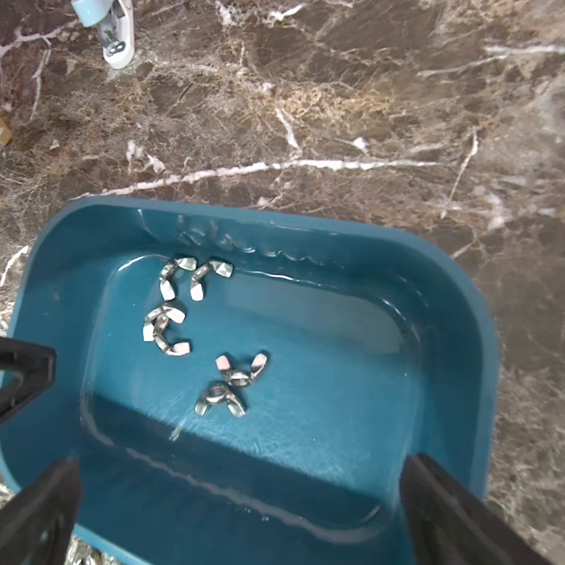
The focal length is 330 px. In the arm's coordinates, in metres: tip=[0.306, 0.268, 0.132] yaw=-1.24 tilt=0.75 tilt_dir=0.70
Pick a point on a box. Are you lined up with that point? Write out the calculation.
Box: pixel (484, 351)
Spot straight below the gripper: (297, 421)
Error right in the image ≈ 0.081 m
Error up in the image ≈ 0.035 m
Image right, in the arm's axes = (cos(yaw), sin(yaw)) = (cos(-1.24), sin(-1.24)) = (0.325, -0.946)
Image up, in the arm's axes = (-sin(yaw), cos(yaw)) = (0.946, 0.325)
Move = error right × image right + error up × image up = 0.081 × (0.325, -0.946) + 0.035 × (0.946, 0.325) = (0.059, -0.065) m
Goal = tip + move = (0.306, 0.268) + (0.059, -0.065) = (0.365, 0.203) m
Distance to move = √(0.059² + (-0.065)²) = 0.088 m
Lined up (within 0.02 m)? 0.088 ≥ 0.02, so no
